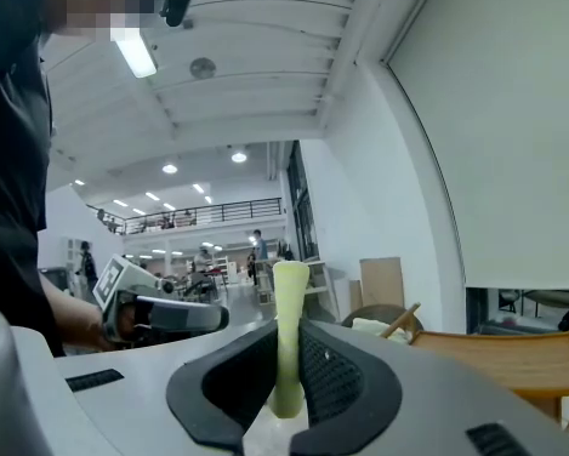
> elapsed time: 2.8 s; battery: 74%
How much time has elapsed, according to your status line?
The elapsed time is 2.8 s.
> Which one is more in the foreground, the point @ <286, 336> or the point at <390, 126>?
That's the point @ <286, 336>.
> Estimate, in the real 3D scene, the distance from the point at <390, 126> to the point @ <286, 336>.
The distance is about 1.41m.
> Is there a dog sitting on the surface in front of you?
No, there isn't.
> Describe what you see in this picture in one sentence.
Dark gripper jaws hold a pale yellow-green, elongated object over a grey surface in a large white indoor space, with a person in dark clothing at the left and a railed upper level in the background.
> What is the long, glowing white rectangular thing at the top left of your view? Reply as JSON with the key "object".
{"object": "ceiling light"}
